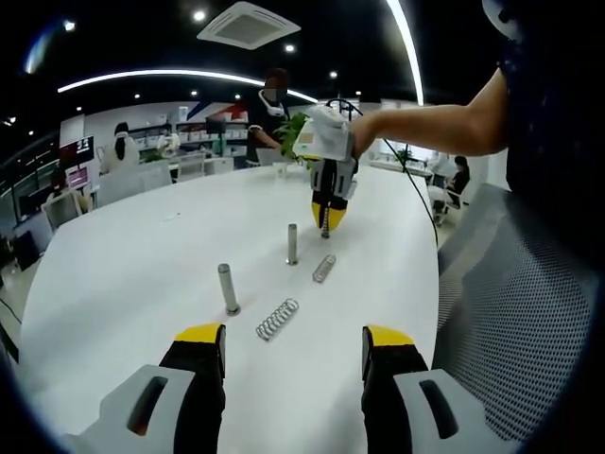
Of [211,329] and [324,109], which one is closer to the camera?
[211,329]

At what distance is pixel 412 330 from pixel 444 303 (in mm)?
121

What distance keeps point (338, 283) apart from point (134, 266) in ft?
1.068

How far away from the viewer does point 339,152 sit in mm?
254

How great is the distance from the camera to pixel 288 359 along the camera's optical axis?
14.7 cm

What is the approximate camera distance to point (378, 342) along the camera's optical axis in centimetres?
8.6

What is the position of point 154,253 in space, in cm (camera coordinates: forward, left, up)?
(28.8, 25.8, -3.5)

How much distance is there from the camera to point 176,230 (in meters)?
0.383

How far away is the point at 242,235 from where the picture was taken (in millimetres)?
371

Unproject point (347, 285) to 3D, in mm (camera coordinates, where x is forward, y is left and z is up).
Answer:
(244, -61, -65)

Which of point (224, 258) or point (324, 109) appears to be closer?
point (324, 109)

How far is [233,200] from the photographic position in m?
0.585

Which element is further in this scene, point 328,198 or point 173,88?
point 173,88

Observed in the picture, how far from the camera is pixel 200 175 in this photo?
2.713 meters

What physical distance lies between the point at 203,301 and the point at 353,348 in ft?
0.554

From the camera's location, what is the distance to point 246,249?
31.9 centimetres

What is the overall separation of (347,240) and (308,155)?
0.175m
